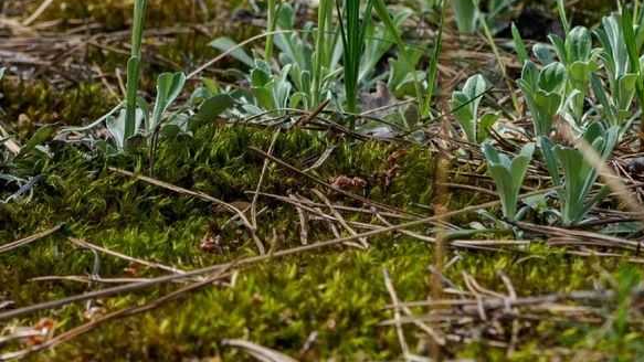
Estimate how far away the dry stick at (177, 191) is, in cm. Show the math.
Edges: (112, 168), (255, 229)
Actual span ~ 4.4 cm
Span in pixels = sqrt((255 - 112)**2 + (229 - 168)**2) = 155 px
Focal length ~ 4360 px
Depth = focal length * actual span / span in pixels = 4360 * 4.4 / 155 = 123.8 cm
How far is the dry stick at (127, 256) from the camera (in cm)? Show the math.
Edges: (69, 241), (181, 273)
Actual span ~ 3.3 cm
Span in pixels = sqrt((181 - 69)**2 + (273 - 241)**2) = 116 px
Depth = focal length * actual span / span in pixels = 4360 * 3.3 / 116 = 124.0 cm
